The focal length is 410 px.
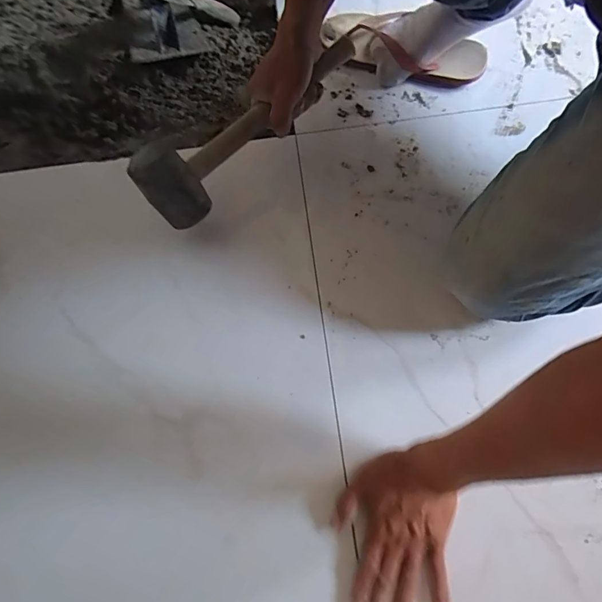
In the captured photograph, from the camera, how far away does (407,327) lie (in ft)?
1.597

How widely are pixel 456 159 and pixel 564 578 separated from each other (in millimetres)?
491

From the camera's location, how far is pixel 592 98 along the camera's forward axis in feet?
1.239

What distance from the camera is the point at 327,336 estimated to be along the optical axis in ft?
1.591

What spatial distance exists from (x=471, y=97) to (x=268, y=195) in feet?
1.084

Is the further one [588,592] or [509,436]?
[588,592]

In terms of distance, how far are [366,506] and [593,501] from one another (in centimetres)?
23.5

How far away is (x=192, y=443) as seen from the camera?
18.05 inches

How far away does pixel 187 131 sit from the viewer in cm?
64.1

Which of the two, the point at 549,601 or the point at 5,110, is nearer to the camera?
the point at 549,601

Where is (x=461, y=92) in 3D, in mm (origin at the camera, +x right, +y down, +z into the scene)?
(236, -306, 599)

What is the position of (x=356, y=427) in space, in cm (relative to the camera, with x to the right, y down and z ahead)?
(6.1, 13.8, 45.4)

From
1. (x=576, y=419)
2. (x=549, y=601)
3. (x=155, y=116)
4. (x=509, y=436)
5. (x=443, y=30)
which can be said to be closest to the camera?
(x=576, y=419)

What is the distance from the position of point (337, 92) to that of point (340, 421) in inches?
18.50

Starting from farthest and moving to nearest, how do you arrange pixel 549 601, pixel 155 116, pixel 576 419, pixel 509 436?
pixel 155 116, pixel 549 601, pixel 509 436, pixel 576 419

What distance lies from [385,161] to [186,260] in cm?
30.6

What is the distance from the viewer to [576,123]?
0.377 metres

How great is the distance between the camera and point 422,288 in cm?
49.9

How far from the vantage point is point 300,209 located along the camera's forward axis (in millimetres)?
612

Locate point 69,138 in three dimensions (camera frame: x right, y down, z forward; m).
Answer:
(-0.365, -0.257, 0.645)

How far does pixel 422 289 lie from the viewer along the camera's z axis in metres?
0.499

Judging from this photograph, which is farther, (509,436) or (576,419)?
(509,436)

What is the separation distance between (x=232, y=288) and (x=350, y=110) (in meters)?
0.311
